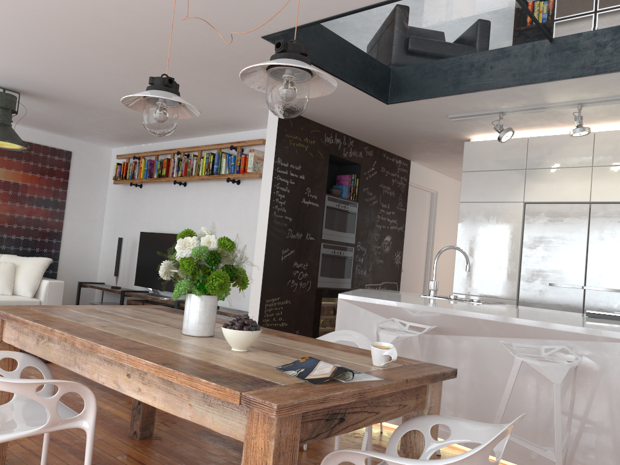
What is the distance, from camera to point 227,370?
1568mm

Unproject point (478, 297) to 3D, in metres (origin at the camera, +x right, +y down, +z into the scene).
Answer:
(1.62, 0.63, 5.18)

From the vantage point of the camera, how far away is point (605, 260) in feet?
14.8

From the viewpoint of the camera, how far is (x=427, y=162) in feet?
22.7

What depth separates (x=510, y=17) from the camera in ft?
11.6

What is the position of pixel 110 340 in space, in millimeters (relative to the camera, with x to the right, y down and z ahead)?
(-699, 378, 1880)

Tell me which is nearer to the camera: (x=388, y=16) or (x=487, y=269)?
(x=388, y=16)

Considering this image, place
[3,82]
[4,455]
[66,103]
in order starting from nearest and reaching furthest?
[4,455] < [3,82] < [66,103]

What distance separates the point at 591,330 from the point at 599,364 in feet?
0.57

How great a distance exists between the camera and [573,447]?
2826 mm

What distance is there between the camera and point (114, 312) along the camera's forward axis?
2664mm

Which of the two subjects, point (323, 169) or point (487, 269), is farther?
point (323, 169)

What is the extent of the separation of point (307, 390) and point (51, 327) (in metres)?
1.16

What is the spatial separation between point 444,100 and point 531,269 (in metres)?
1.77

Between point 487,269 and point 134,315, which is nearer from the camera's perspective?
point 134,315

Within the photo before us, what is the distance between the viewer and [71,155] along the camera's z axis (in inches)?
299

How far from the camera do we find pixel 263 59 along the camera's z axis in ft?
12.7

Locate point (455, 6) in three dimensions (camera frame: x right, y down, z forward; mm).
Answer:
(942, -1459, 3473)

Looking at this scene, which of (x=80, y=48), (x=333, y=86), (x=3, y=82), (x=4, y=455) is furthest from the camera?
(x=3, y=82)

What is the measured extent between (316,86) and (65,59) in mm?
3031

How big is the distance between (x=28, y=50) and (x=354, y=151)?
3.28 meters

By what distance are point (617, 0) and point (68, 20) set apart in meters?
3.44

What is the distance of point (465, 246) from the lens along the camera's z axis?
17.4 feet
